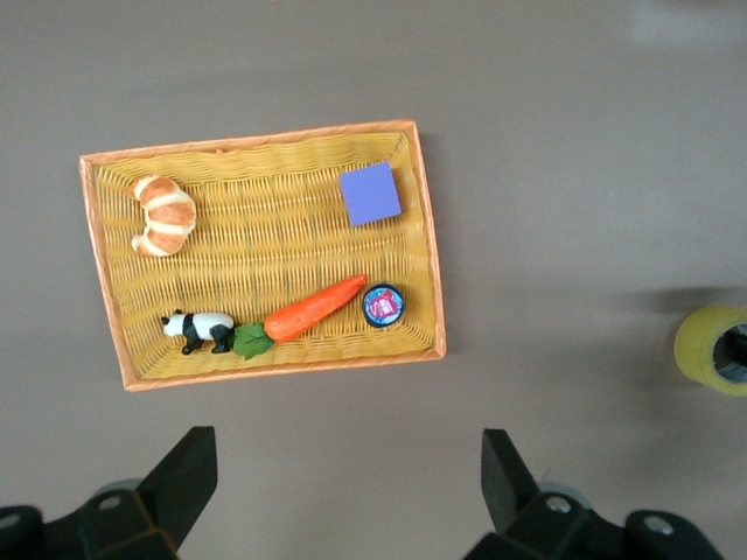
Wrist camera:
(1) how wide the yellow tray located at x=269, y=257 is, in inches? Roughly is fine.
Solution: 11 inches.
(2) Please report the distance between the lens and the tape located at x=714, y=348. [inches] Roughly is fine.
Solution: 24 inches.
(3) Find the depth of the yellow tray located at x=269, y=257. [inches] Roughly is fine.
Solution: 23 inches.
